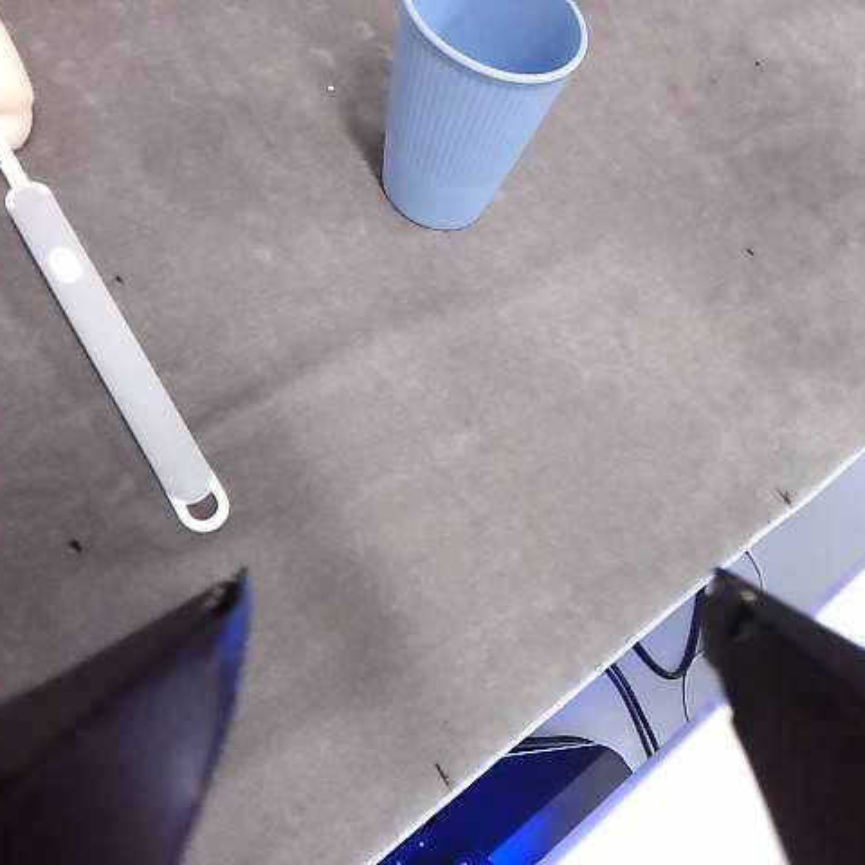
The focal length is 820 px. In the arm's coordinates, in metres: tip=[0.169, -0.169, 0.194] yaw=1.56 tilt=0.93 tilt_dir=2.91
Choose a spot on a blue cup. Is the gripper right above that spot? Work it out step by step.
Blue cup: at (442, 148)
Spot straight below the gripper: (330, 775)
Gap right in the picture ≈ 0.018 m
Gap up in the picture ≈ 0.247 m
Picture right, in the arm's axes = (cos(yaw), sin(yaw)) = (cos(1.56), sin(1.56)) = (0.011, 1.000)
Picture up, in the arm's axes = (-sin(yaw), cos(yaw)) = (-1.000, 0.011)
Move = gap right × picture right + gap up × picture up = 0.018 × (0.011, 1.000) + 0.247 × (-1.000, 0.011) = (-0.247, 0.021) m
New position = tip + move = (0.169, -0.169) + (-0.247, 0.021) = (-0.078, -0.148) m
Distance to move = √((-0.247)² + 0.021²) = 0.248 m
Lined up (within 0.02 m)? 0.248 ≥ 0.02, so no
